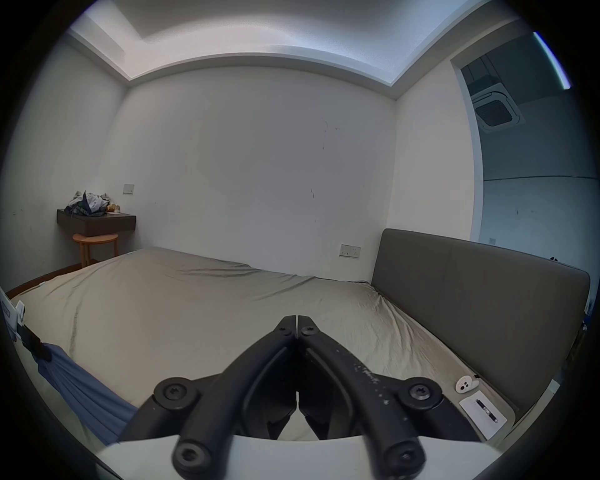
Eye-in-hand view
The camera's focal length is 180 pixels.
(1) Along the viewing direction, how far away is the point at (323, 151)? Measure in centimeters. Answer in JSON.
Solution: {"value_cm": 129.6}
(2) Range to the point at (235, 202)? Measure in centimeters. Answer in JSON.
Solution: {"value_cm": 128.5}
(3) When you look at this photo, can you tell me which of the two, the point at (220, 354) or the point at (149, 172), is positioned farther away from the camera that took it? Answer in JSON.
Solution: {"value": "point at (149, 172)"}
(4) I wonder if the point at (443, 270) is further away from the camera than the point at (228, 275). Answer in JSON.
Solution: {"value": false}
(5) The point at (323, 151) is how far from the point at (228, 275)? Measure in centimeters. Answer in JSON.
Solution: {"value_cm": 116.5}
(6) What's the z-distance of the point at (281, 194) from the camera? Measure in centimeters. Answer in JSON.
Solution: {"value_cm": 131.2}
